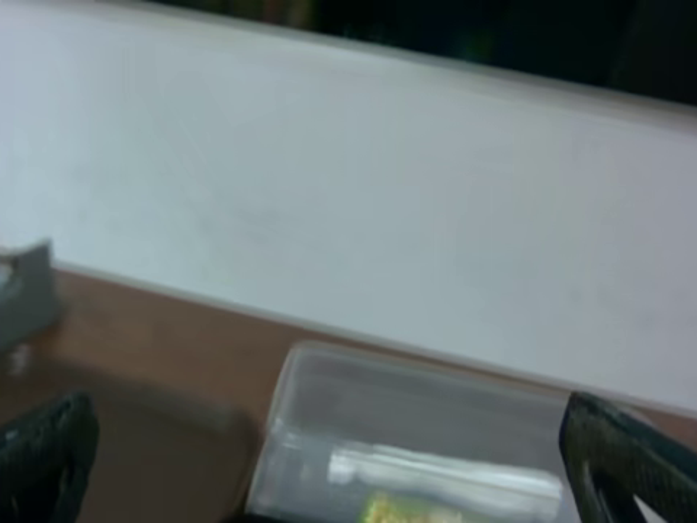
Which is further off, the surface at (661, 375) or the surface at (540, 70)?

The surface at (661, 375) is the more distant one.

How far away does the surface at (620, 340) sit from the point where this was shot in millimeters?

The surface at (620, 340) sits about 655 mm away.

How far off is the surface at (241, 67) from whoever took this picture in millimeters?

Maybe 580 mm.

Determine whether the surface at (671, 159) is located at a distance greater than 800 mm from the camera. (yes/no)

no

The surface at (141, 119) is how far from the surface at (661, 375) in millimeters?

I get 786 mm.

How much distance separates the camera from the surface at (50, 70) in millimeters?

It's 595 mm away.

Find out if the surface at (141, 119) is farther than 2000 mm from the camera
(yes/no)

no

